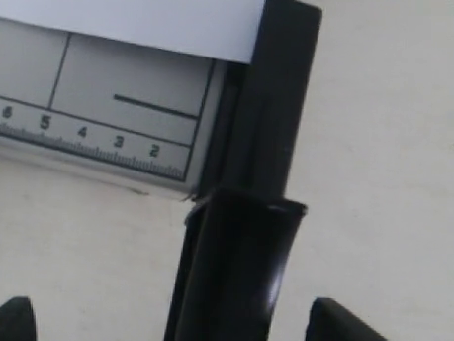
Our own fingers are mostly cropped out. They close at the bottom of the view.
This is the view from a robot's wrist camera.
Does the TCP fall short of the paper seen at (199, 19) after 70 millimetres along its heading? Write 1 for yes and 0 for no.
0
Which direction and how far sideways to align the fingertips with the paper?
I'd say 7 millimetres to the right.
